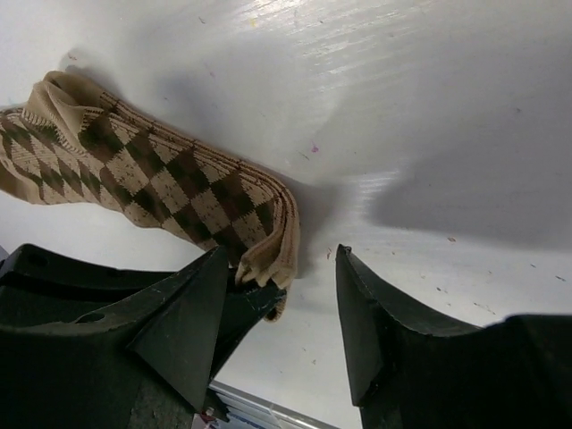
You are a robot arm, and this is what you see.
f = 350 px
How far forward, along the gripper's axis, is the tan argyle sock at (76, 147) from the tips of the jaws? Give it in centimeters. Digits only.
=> 7.7
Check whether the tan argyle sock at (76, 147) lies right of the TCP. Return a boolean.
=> False
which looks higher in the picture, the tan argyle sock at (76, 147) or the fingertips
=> The tan argyle sock at (76, 147)
